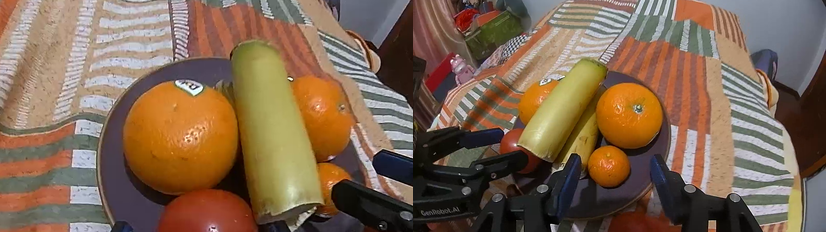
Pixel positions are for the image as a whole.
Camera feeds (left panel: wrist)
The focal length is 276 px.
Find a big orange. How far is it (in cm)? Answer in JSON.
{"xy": [181, 136], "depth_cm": 13.6}
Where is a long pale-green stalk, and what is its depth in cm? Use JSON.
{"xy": [273, 132], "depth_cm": 13.0}
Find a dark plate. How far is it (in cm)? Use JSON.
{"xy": [120, 199], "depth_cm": 14.9}
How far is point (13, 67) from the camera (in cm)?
17.3
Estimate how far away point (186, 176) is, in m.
0.138
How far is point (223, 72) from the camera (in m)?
0.216
